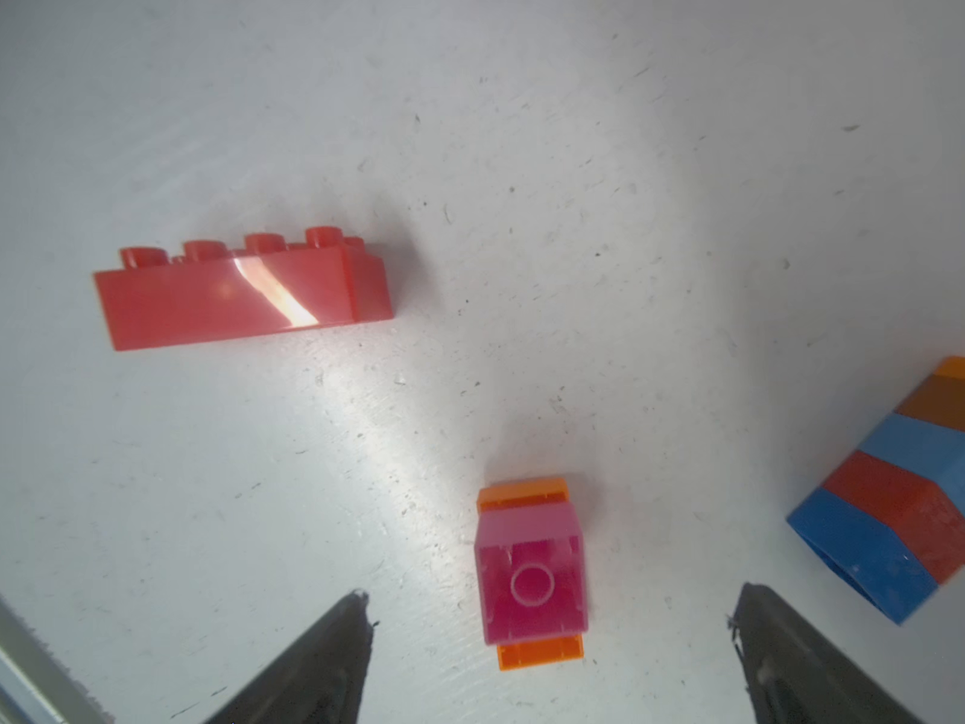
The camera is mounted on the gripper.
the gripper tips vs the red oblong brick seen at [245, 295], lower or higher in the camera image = lower
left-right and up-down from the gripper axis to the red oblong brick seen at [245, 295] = 7.9 centimetres to the left / 5.8 centimetres up
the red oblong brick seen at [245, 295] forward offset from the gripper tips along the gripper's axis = 4.1 centimetres
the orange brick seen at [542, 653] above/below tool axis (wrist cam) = 5.5 centimetres down
